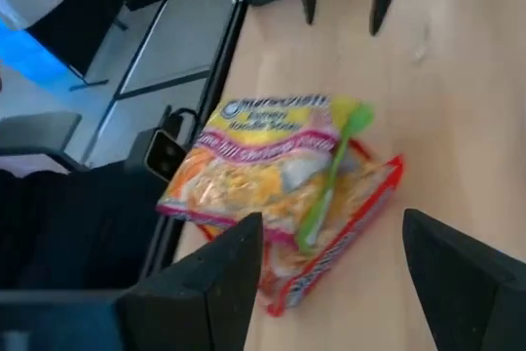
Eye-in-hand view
- How far is it from the fingertips to the chili shrimp packet seen at 252,170? Roughly is fine.
- 4 in
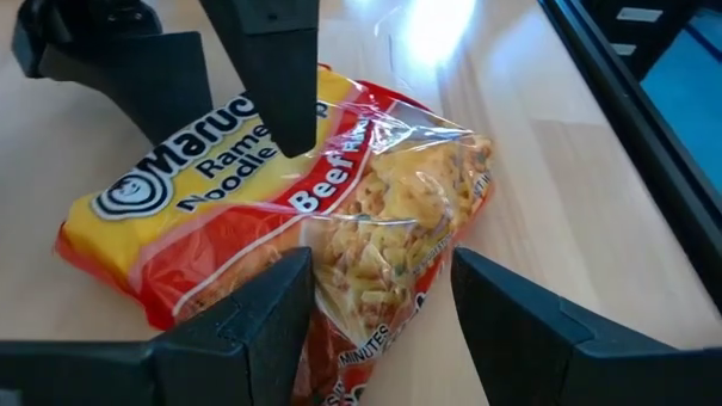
- How far is it from the fingertips to the black frame rail seen at 686,196? Roughly is fine.
- 5 in
